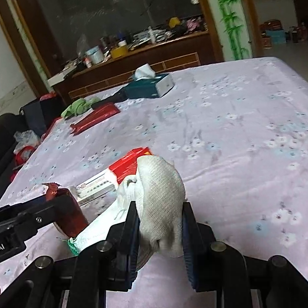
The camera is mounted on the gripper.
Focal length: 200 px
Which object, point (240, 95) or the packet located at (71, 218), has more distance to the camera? The farther one is point (240, 95).
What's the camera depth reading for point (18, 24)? Roughly 115.7 centimetres from the viewpoint.
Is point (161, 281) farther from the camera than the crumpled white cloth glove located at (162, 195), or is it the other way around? Probably point (161, 281).
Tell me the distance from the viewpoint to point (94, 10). Its depth is about 110.1 centimetres.
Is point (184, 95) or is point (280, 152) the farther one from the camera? The more distant is point (184, 95).
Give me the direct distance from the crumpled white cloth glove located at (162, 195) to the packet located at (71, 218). ~10.1 centimetres
